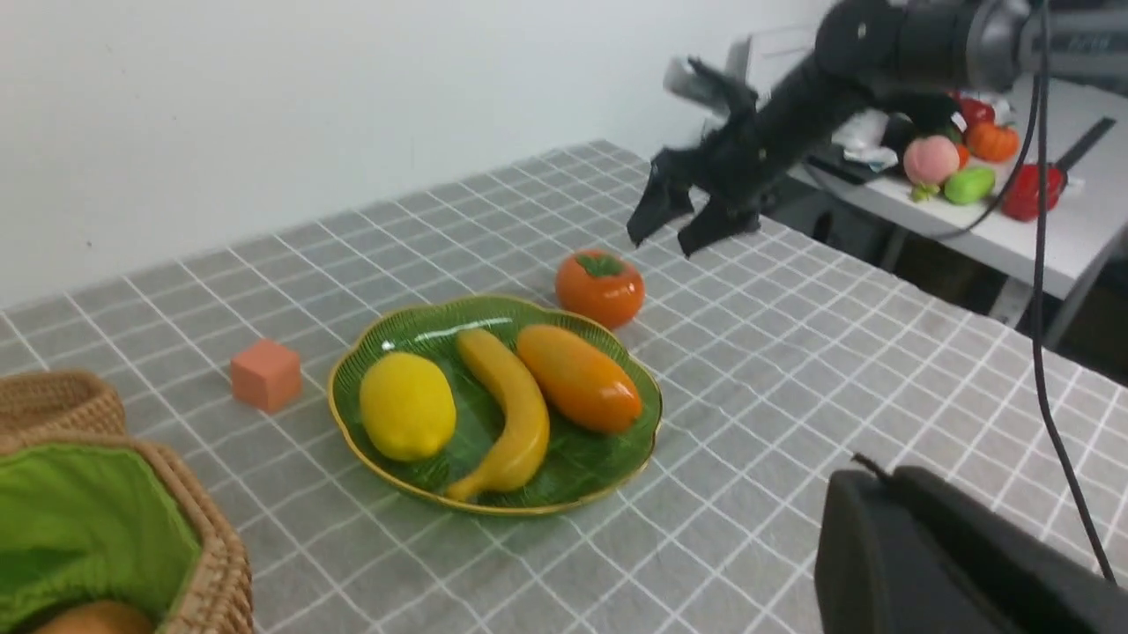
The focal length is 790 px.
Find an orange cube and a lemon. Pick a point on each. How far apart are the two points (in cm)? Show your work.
Orange cube: pixel (268, 364), depth ≈ 58.2 cm
Lemon: pixel (409, 415), depth ≈ 54.2 cm
Difference across the image ≈ 11.5 cm
Depth difference = 58.2 − 54.2 = 4.0 cm
Distance = √(difference across the image² + depth difference²) = √(11.5² + 4.0²) = 12.2 cm
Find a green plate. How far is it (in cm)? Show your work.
Location: (593, 460)
Opposite edges: (332, 371), (655, 439)
Size in pixels = √((655 − 332)² + (439 − 371)²) = 330 px
Actual size ≈ 24.4 cm
Depth = focal length × actual size / size in pixels = 790 × 24.4 / 330 = 58.4 cm
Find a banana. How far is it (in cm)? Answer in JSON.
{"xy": [503, 474], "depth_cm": 54.0}
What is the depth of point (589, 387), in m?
0.595
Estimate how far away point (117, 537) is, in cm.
40.9
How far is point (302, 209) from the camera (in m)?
0.819
